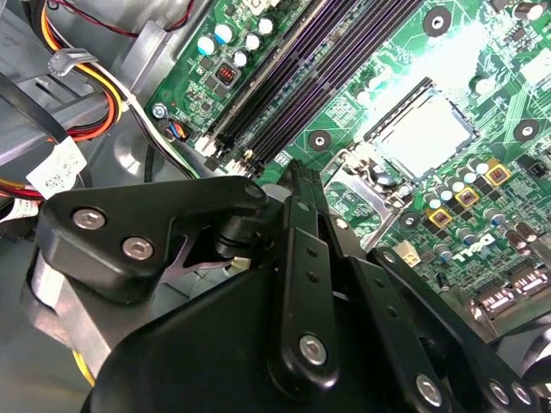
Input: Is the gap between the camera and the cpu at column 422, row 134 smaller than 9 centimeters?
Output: no
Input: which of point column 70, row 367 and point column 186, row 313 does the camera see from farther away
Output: point column 70, row 367
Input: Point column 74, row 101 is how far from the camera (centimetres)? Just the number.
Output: 14.2
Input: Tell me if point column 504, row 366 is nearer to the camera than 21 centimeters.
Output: yes
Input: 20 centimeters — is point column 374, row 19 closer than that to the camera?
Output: yes
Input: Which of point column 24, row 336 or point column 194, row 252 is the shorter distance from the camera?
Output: point column 194, row 252
